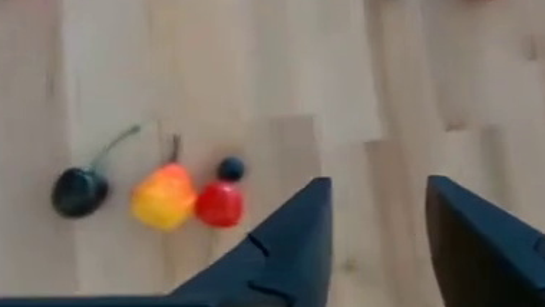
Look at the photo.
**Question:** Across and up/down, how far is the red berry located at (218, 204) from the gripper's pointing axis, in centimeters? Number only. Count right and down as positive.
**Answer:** (-7.6, 6.9)

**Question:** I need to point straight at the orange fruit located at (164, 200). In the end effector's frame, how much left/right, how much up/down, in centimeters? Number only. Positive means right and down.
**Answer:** (-9.9, 6.0)

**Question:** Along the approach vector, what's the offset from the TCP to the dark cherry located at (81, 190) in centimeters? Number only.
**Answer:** 10.4

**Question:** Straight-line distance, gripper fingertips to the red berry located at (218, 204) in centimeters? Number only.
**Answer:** 15.6

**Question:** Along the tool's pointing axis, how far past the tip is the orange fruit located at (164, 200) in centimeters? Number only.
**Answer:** 10.7

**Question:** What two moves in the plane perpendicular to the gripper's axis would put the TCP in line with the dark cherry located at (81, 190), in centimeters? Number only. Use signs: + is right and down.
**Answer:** (-13.8, 5.3)

